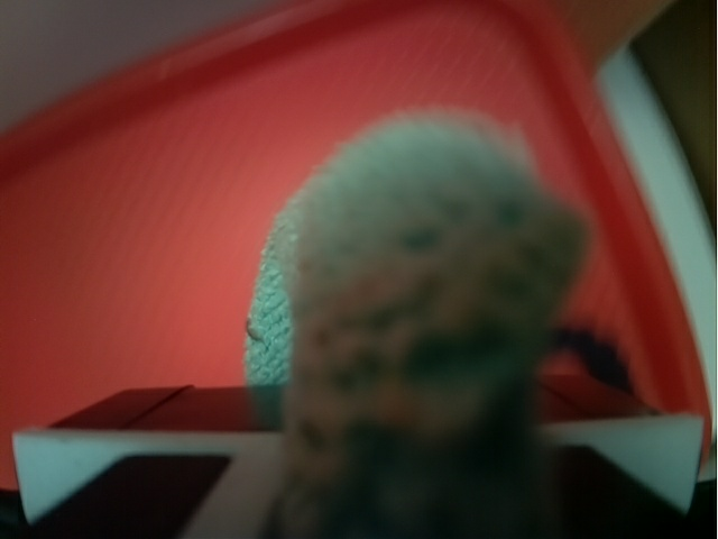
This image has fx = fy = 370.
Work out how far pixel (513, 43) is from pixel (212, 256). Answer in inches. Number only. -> 7.0
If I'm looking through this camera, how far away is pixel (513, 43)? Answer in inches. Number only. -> 6.7
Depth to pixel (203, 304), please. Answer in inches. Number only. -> 6.8
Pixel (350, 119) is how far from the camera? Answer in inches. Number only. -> 6.8
